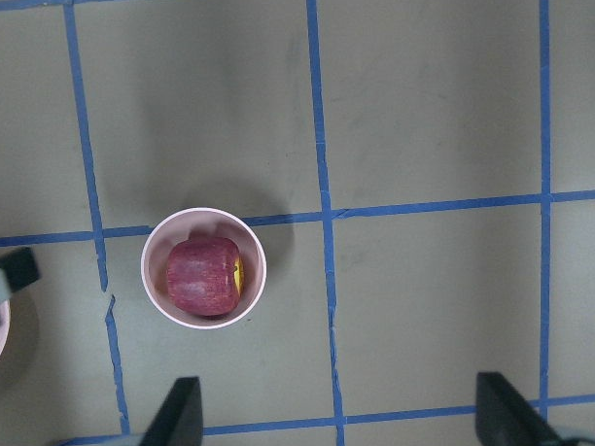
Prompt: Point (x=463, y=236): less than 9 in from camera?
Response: No.

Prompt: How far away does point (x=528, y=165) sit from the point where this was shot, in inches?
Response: 18.6 in.

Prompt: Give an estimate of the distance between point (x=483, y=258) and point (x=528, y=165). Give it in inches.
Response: 4.3 in.

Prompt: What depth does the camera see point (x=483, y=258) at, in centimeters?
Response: 48.6 cm.

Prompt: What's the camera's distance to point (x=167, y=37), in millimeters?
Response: 450 mm.

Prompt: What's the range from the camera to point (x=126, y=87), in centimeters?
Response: 45.7 cm.

